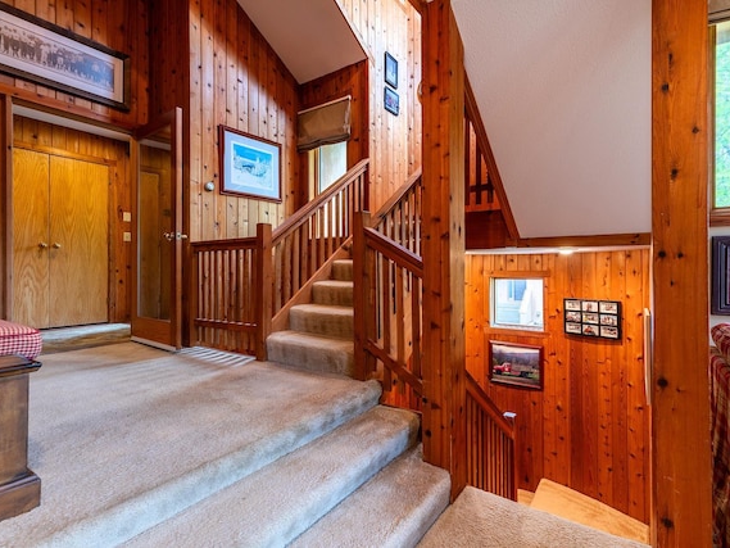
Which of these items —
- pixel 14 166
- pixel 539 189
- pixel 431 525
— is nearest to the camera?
pixel 431 525

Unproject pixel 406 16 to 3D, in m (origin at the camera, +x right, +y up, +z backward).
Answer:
(0.51, 3.20, -4.76)

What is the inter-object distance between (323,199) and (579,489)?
14.0 feet

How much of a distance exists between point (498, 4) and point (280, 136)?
10.2 feet

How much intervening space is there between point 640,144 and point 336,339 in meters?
2.15

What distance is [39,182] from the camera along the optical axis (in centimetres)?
427

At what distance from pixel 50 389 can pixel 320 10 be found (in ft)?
12.9

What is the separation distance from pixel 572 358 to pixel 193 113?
187 inches

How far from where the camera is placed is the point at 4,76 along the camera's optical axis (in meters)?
3.01

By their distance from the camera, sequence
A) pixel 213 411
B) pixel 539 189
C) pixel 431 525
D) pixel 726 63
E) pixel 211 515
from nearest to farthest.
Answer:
pixel 211 515, pixel 431 525, pixel 213 411, pixel 539 189, pixel 726 63

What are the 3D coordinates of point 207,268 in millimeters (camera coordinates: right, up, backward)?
(-1399, 45, -3393)

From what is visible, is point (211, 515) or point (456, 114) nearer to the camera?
point (211, 515)

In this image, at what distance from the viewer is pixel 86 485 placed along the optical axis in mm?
1238

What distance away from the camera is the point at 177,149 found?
3.31 m

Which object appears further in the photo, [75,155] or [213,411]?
[75,155]

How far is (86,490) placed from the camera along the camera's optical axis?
3.97 ft

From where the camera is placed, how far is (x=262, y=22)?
13.3 feet

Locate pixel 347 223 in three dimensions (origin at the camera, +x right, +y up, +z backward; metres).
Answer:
(-0.18, 0.50, -3.87)

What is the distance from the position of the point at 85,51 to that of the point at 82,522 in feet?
13.0

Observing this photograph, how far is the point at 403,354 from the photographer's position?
2.28 meters

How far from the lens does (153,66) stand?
12.5 ft

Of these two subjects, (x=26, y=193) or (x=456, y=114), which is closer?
(x=456, y=114)

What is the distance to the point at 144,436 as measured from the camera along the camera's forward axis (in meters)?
1.59
